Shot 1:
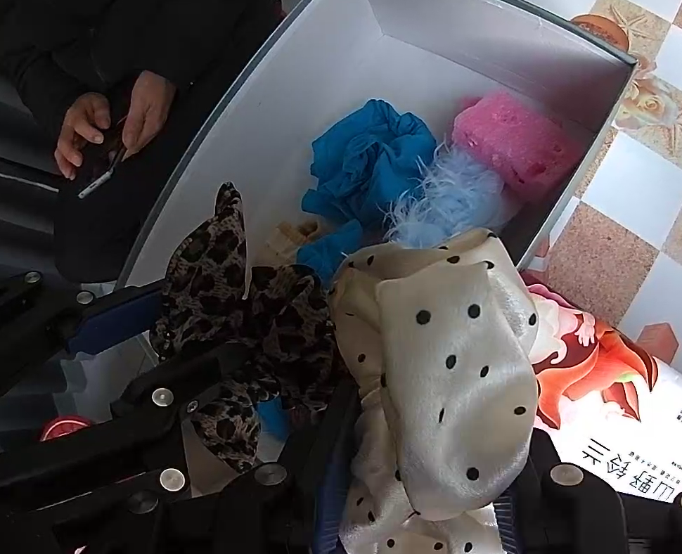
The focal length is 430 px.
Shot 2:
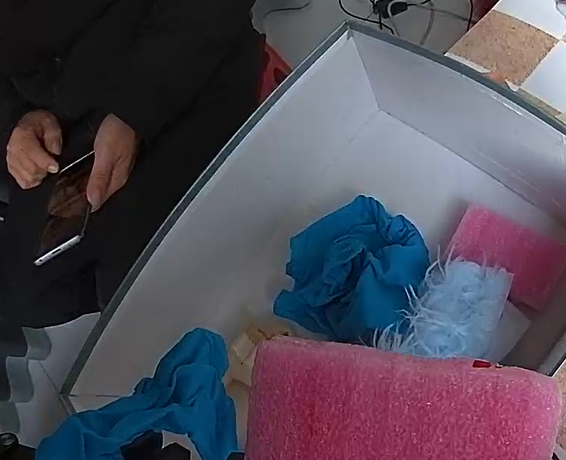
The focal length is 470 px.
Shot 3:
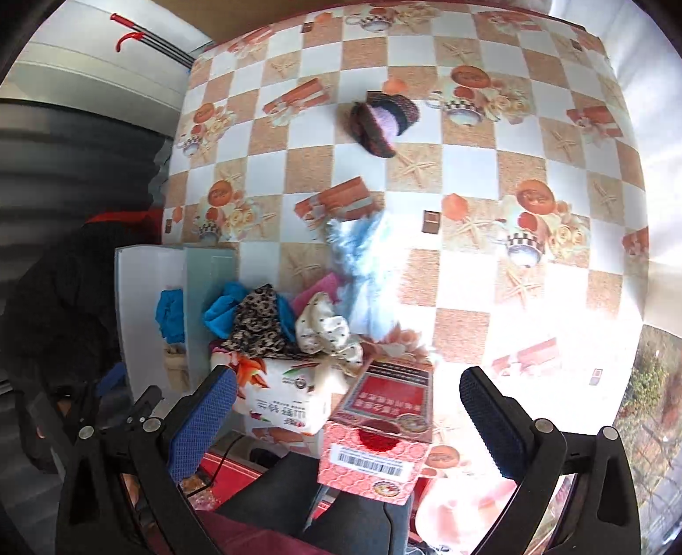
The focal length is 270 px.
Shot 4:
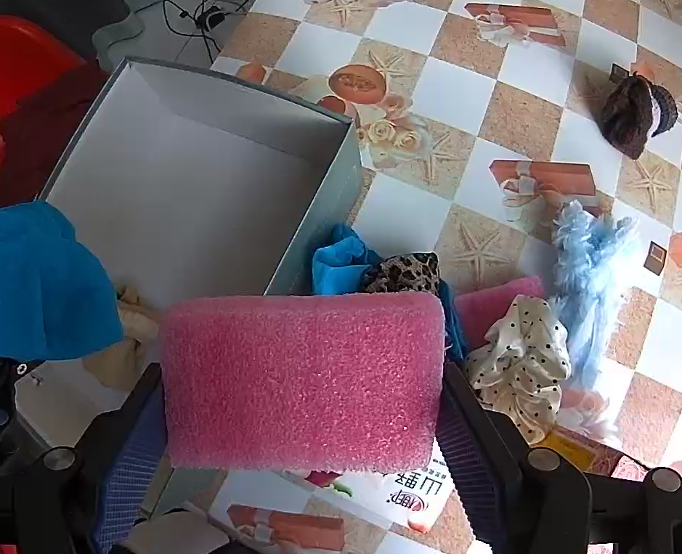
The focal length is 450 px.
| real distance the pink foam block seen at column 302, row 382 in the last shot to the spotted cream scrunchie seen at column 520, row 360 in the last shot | 8.0 in |
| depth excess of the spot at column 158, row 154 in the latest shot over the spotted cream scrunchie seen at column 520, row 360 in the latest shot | 4.8 in |
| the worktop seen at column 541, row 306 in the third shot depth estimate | 9.8 in |
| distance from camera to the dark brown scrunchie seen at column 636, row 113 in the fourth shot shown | 11.1 in |
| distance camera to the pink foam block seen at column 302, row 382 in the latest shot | 4.0 in |
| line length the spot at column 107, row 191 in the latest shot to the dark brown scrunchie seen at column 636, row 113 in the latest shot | 17.9 in |
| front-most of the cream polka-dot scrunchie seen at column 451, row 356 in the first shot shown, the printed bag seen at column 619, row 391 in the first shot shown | the cream polka-dot scrunchie |
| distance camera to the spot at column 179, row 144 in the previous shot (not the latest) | 15.4 in |
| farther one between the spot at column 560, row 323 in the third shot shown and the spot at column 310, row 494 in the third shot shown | the spot at column 310, row 494 in the third shot shown |
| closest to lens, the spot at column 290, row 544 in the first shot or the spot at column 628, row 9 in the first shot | the spot at column 290, row 544 in the first shot |
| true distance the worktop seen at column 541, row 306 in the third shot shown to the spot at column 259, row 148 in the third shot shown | 16.5 in |
